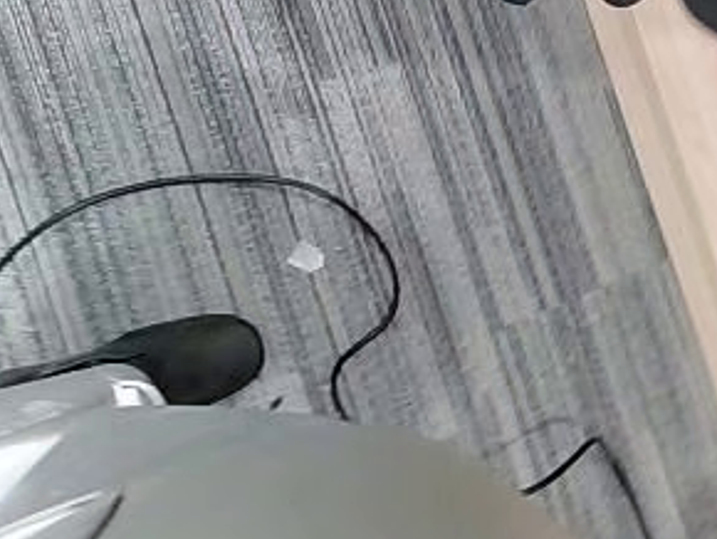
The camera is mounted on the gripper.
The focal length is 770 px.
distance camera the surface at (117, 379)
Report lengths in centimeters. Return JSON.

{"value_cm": 36.6}

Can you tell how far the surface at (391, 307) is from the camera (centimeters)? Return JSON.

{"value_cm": 64.8}

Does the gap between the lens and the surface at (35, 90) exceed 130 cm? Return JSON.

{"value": false}

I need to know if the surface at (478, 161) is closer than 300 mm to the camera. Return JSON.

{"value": false}

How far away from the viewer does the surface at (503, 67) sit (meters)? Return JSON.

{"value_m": 0.688}

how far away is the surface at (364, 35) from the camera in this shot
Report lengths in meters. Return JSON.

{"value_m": 0.652}

